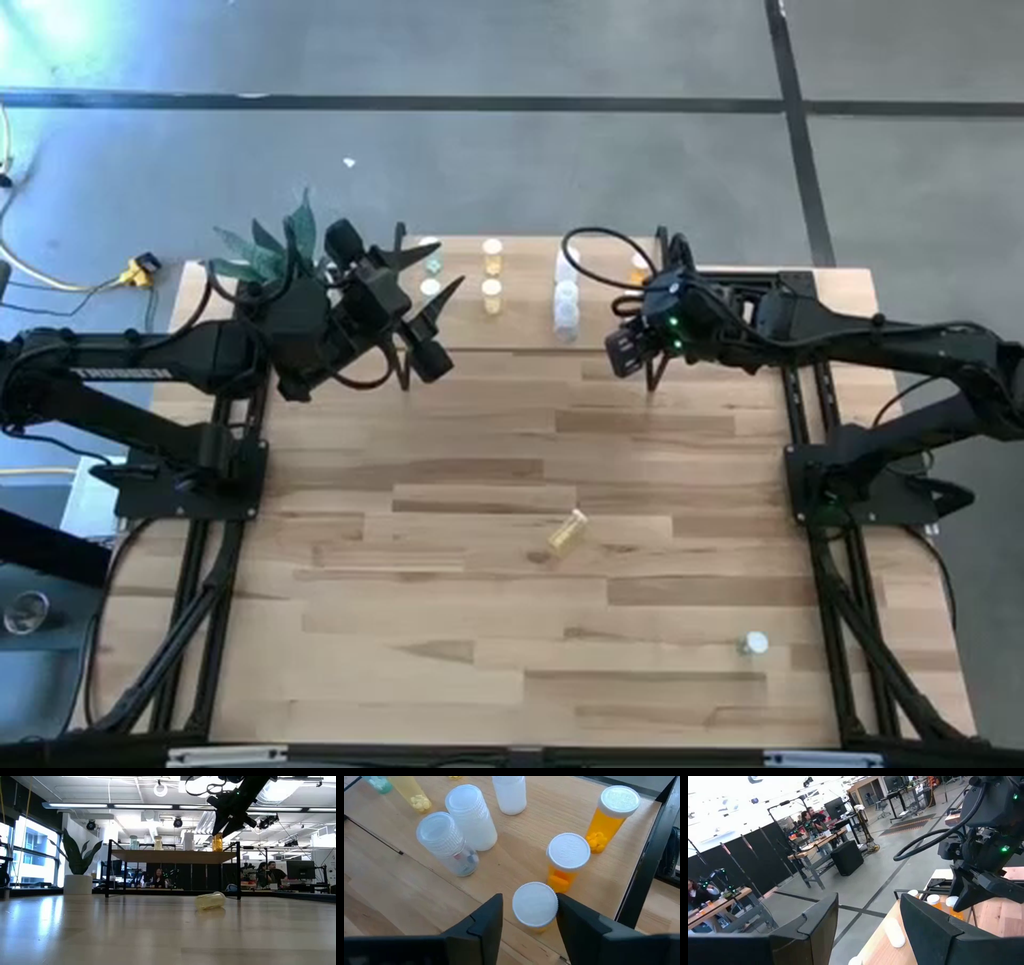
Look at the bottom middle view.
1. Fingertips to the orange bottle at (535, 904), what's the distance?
~1.5 cm
